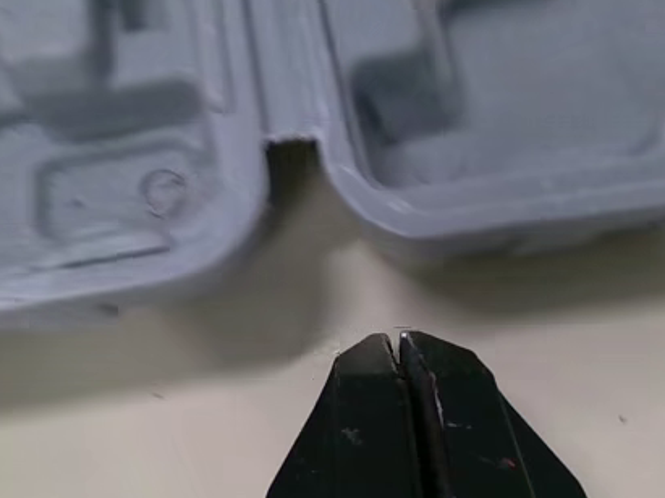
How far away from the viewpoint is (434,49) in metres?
0.121

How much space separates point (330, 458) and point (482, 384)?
20 millimetres

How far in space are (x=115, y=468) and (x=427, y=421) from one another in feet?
0.189

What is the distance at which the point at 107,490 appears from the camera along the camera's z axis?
3.88 inches

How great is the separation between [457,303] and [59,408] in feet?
0.228

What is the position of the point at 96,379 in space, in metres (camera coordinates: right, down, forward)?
(-0.039, 0.022, 0.104)

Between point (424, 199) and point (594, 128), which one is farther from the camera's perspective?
point (594, 128)

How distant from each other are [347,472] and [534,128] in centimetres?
8.0

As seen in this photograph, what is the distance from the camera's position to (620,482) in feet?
0.330

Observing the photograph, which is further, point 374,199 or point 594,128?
point 594,128

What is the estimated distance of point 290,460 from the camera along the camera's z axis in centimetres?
6.8

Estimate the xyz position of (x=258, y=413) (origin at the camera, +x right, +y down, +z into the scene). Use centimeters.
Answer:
(-1.2, 2.7, 10.3)

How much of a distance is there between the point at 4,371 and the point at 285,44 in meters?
0.072

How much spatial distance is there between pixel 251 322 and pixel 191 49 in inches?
1.90

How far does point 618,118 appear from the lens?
0.119 m

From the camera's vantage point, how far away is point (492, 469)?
0.199 feet

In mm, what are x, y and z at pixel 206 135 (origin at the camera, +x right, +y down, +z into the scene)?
(-22, -20, 112)

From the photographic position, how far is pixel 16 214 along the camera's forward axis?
11.2 cm

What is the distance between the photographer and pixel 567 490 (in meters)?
0.060

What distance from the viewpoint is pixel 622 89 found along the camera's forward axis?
12.2 cm
